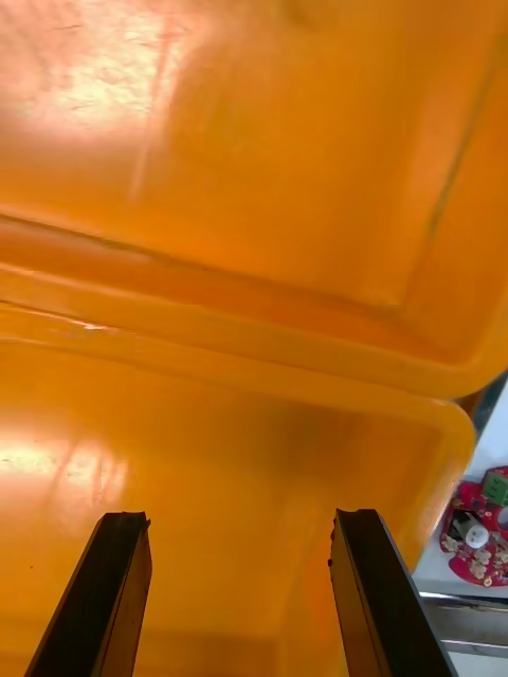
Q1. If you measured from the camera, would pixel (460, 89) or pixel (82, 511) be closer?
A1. Pixel (460, 89).

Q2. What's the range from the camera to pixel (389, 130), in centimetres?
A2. ~20.3 cm.

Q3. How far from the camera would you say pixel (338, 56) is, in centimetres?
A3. ~19.1 cm.

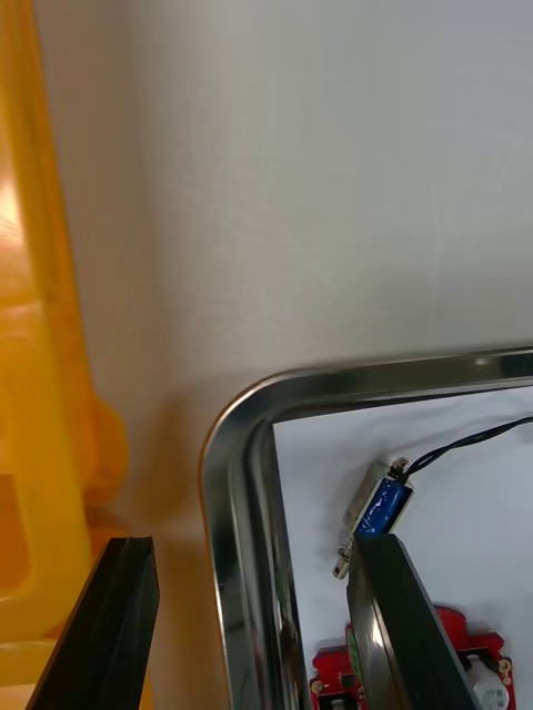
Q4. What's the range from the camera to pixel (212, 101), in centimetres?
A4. ~15.9 cm.

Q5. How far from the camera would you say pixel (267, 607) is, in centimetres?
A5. ~18.2 cm.

